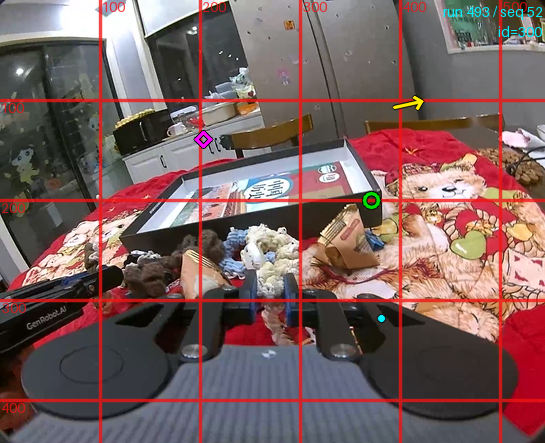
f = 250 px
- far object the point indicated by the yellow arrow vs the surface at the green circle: point indicated by the yellow arrow
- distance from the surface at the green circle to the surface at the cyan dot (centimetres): 17.8
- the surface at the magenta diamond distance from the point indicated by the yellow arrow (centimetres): 155.7
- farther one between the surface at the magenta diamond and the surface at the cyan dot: surface at the magenta diamond
